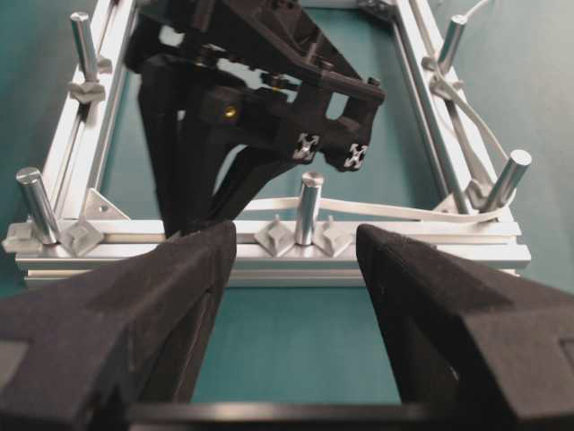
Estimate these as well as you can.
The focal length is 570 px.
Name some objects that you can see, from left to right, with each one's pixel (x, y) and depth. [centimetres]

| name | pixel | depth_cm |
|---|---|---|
| silver metal peg | [30, 180] | 29.4 |
| aluminum frame | [73, 169] | 38.4 |
| silver metal peg | [84, 44] | 40.4 |
| silver metal peg | [308, 210] | 32.1 |
| silver metal peg | [457, 23] | 42.3 |
| silver metal peg | [518, 162] | 32.9 |

